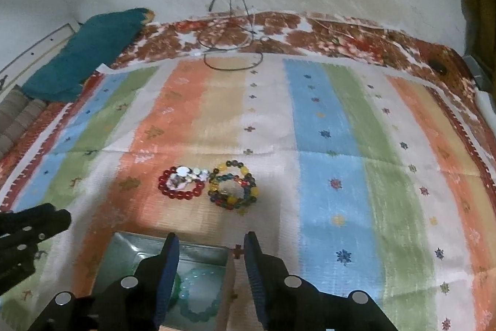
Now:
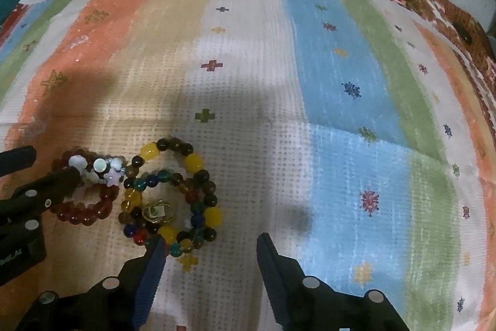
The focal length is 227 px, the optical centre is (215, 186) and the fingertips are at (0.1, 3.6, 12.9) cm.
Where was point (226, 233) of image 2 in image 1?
[261, 198]
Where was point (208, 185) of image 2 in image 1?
[251, 179]
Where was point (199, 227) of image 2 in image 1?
[248, 196]
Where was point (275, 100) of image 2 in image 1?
[281, 143]
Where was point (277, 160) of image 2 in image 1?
[283, 168]
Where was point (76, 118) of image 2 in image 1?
[176, 152]
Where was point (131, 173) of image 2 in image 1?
[213, 176]
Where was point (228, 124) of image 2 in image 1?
[259, 154]
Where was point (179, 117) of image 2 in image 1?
[235, 152]
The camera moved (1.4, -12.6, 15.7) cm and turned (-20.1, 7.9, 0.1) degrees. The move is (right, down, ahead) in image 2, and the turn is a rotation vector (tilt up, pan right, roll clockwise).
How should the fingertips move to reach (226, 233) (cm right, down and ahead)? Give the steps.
In image 1: (261, 198)
Lens distortion: small
Without the rotation = (261, 198) rotated by (20.1, -7.9, -0.1) degrees = (230, 117)
Disparity in y = 117 - 233 = -116 px
Pixels from centre = 117 - 186 = -69 px
Depth = (focal length * move down - pixels from centre * move ahead) / disparity = (227 * (-12.6) - (-69) * 15.7) / (-116) = (-2860.2 - (-1083.3)) / (-116) = -1776.9 / (-116) = 15.3 cm
Right of the camera = (x - centre x) * depth / focal length = (226 - 215) * 15.3 / 227 = 0.7 cm
Down from the camera = (y - centre y) * depth / focal length = (233 - 186) * 15.3 / 227 = 3.2 cm
Offset = (right, down, depth) - fingertips = (0.7, 3.2, 15.3) - (0.1, 3.6, 12.9) = (0.6, -0.4, 2.4) cm
Between the fingers? no
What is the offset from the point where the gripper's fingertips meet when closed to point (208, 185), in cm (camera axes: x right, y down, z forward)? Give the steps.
In image 1: (251, 179)
Lens distortion: small
Without the rotation = (251, 179) rotated by (20.1, -7.9, -0.1) degrees = (221, 95)
Disparity in y = 95 - 185 = -90 px
Pixels from centre = 95 - 186 = -91 px
Depth = (focal length * move down - pixels from centre * move ahead) / disparity = (227 * (-12.6) - (-91) * 15.7) / (-90) = (-2860.2 - (-1428.7)) / (-90) = -1431.5 / (-90) = 15.9 cm
Right of the camera = (x - centre x) * depth / focal length = (208 - 215) * 15.9 / 227 = -0.5 cm
Down from the camera = (y - centre y) * depth / focal length = (185 - 186) * 15.9 / 227 = -0.1 cm
Offset = (right, down, depth) - fingertips = (-0.5, -0.1, 15.9) - (0.1, 3.6, 12.9) = (-0.6, -3.7, 3.0) cm
Between the fingers? no
